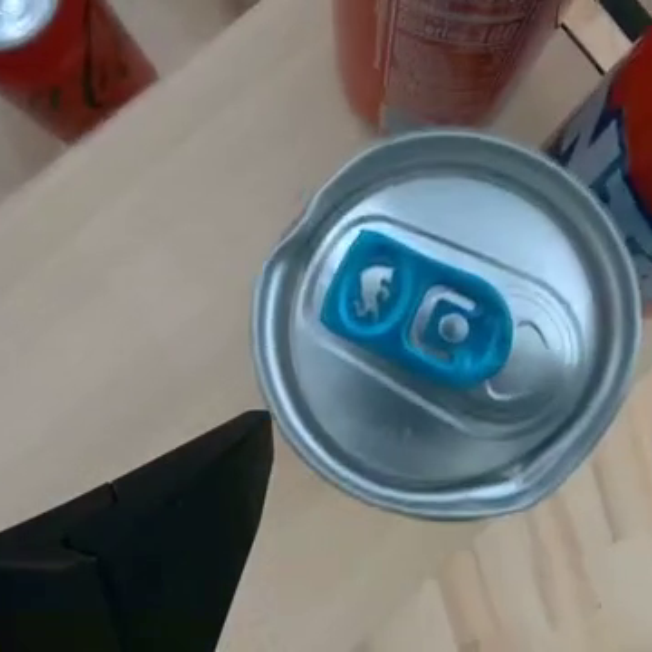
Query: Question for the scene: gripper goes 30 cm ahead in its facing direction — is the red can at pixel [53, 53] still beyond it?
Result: Nope.
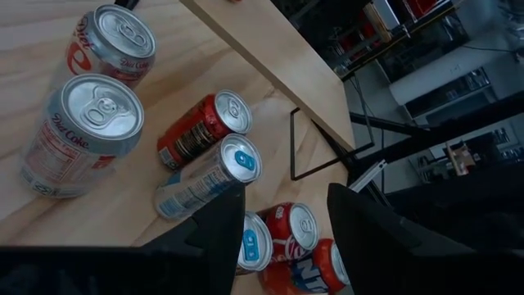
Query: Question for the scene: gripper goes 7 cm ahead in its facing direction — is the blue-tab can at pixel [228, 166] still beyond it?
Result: Yep.
